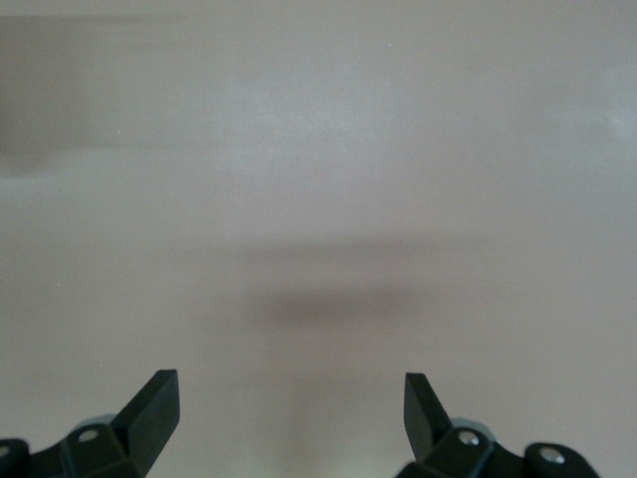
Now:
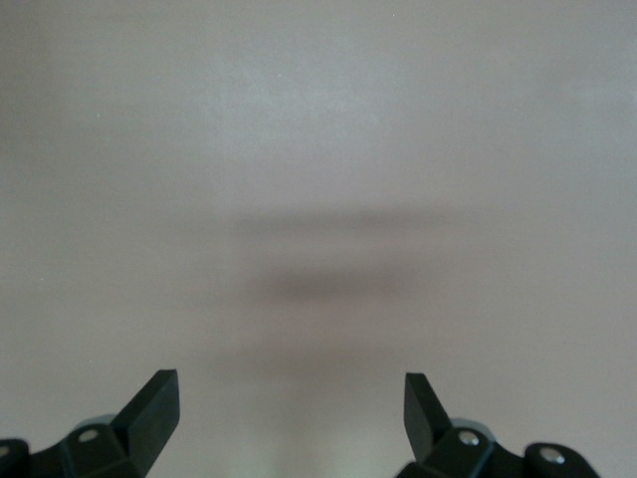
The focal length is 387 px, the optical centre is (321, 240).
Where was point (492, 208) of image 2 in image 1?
[483, 221]
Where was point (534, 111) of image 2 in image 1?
[520, 131]
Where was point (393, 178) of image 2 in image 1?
[390, 192]
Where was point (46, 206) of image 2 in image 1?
[65, 216]
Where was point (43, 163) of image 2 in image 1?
[65, 176]
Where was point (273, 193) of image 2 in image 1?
[278, 205]
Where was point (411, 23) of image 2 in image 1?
[406, 52]
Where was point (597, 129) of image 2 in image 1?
[578, 149]
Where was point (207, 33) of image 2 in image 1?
[220, 59]
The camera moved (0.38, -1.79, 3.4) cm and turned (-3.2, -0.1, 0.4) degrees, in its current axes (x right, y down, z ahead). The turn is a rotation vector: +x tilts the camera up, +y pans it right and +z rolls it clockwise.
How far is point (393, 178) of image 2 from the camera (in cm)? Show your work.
Same point in image 1: (390, 192)
Lens distortion: small
Without the rotation = (390, 192) rotated by (3.2, 0.1, -0.4) degrees = (391, 169)
Disparity in y = 169 - 178 = -9 px, too small to triangulate
Depth ≈ 52.2 cm
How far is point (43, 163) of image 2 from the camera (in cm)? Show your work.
Same point in image 1: (65, 176)
Lens distortion: small
Without the rotation = (65, 176) rotated by (3.2, 0.1, -0.4) degrees = (63, 155)
Disparity in x = 63 - 43 = 20 px
Pixels from centre = 63 - 321 = -258 px
Depth = (focal length × move right - pixels from centre × move ahead) / disparity = (387 × 0.38 - (-258) × 3.4) / 20 = (147.06 - (-877.2)) / 20 = 1024.26 / 20 = 51.2 cm
